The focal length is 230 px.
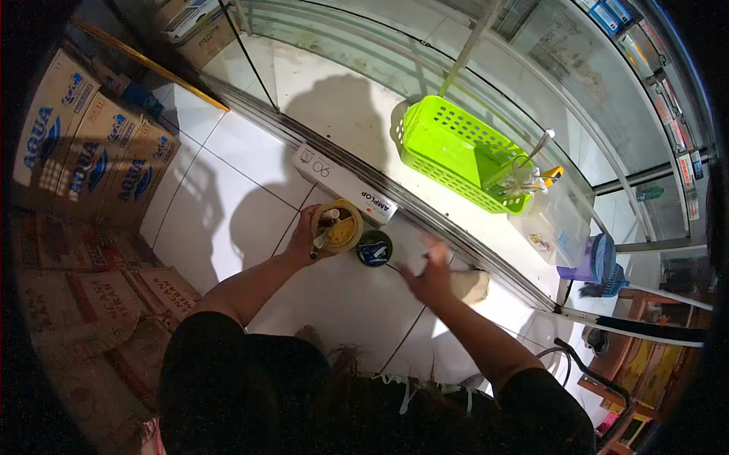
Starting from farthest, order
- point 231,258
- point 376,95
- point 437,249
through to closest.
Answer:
point 231,258 → point 376,95 → point 437,249

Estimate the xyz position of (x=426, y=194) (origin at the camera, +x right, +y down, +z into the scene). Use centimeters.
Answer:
(11.9, -4.6, 45.7)

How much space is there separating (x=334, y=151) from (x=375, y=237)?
202 mm

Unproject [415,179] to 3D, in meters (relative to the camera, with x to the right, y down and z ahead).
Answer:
(0.095, -0.077, 0.454)

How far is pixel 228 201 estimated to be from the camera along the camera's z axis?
55.7 cm

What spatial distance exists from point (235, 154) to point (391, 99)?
44.0cm

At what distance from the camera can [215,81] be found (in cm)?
44.6

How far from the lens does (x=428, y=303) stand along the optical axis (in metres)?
0.363

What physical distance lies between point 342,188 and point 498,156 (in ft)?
1.130

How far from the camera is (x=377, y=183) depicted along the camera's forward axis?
17.84 inches

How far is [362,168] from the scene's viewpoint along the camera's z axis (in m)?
0.451

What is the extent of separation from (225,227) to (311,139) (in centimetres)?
34.2

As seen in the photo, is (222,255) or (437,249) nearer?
(437,249)

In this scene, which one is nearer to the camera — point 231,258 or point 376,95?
point 376,95

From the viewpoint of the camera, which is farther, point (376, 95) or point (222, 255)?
point (222, 255)

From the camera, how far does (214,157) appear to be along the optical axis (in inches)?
22.10

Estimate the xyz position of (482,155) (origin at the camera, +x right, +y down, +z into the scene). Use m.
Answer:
(0.259, -0.141, 0.469)

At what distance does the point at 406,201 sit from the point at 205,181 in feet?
1.869

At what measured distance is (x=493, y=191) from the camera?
0.433 m

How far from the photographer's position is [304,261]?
424 mm

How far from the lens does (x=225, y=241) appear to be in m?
0.541

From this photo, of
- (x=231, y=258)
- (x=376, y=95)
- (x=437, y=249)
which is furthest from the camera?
(x=231, y=258)

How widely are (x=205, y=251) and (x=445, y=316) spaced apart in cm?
61.8
